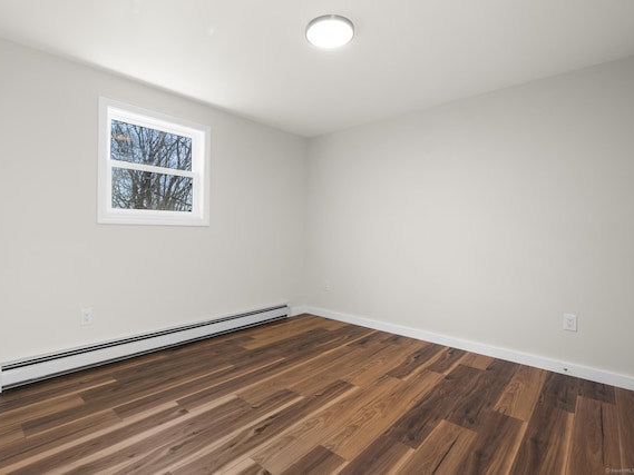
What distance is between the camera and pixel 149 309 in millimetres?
2990

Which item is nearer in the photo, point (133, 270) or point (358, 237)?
point (133, 270)

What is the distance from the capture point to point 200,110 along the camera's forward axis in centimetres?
332

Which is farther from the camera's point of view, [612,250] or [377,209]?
[377,209]

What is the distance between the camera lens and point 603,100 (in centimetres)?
256

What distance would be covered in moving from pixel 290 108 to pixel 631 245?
3.10 meters

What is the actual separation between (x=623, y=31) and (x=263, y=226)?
3420mm

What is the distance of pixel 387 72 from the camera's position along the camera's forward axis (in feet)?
8.81

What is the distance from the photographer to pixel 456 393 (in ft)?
7.66

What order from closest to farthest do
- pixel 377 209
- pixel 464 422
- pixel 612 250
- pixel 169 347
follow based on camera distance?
pixel 464 422 → pixel 612 250 → pixel 169 347 → pixel 377 209

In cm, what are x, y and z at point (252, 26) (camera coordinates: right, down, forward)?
(-41, -135, 208)

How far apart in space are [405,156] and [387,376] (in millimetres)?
2268

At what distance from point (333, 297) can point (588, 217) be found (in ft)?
8.83

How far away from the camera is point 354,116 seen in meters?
3.70

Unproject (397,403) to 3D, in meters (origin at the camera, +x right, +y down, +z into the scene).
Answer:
(0.52, 1.09, 2.17)

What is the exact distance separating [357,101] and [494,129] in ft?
4.24

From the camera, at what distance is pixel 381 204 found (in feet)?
12.5

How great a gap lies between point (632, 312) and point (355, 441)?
2252 millimetres

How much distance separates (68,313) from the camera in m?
2.50

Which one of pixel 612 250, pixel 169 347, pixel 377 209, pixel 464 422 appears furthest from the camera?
pixel 377 209

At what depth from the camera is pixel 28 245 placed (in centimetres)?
230

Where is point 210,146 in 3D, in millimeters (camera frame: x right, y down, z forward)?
(-1127, -959, 3417)
